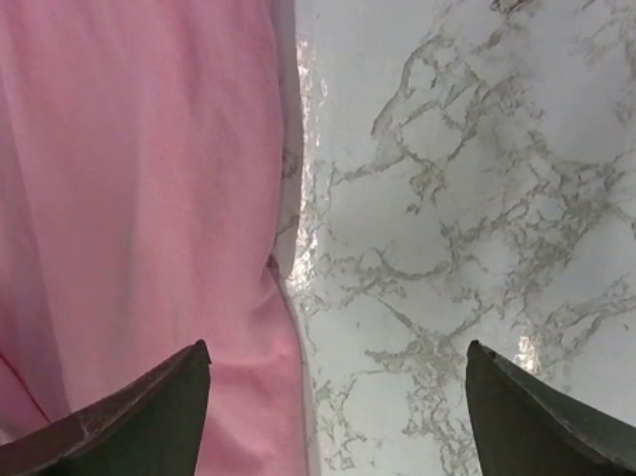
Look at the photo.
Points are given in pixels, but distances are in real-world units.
> Measure how far the spot at (x=330, y=420) and the spot at (x=509, y=202) are from each other. Use a full sentence.
A straight line from the spot at (x=330, y=420) to the spot at (x=509, y=202) would be 4.2 inches long.
> The spot at (x=625, y=203) or the spot at (x=330, y=420): which one is nearer the camera? Use a full sentence.
Of the spot at (x=625, y=203) and the spot at (x=330, y=420), the lower depth value goes to the spot at (x=625, y=203).
> Where along the depth axis is the spot at (x=460, y=57), counting from the camera? Use a full sentence.
From the viewpoint of this photo, the spot at (x=460, y=57) is 6.2 inches away.
> Work out how far the spot at (x=606, y=179) is from the camera's viewpoint. Use a full sentence.
The range from the camera to the spot at (x=606, y=179) is 6.1 inches.
> Give an estimate of the distance between the spot at (x=625, y=203) and the spot at (x=606, y=179). Use a full sentence.
Taking depth into account, the spot at (x=625, y=203) and the spot at (x=606, y=179) are 0.3 inches apart.
> Which is at less depth: the spot at (x=563, y=388) or the spot at (x=509, y=15)? Use a full sentence.
Checking the spot at (x=563, y=388) against the spot at (x=509, y=15), the one with less depth is the spot at (x=509, y=15).
> I'd like the distance from the camera to the spot at (x=509, y=202). Use a full sentence.
Seen from the camera, the spot at (x=509, y=202) lies at a depth of 6.5 inches.
> So how far is the spot at (x=460, y=57) from the spot at (x=563, y=388)? Use a full sentence.
The segment joining the spot at (x=460, y=57) and the spot at (x=563, y=388) has a length of 4.3 inches.
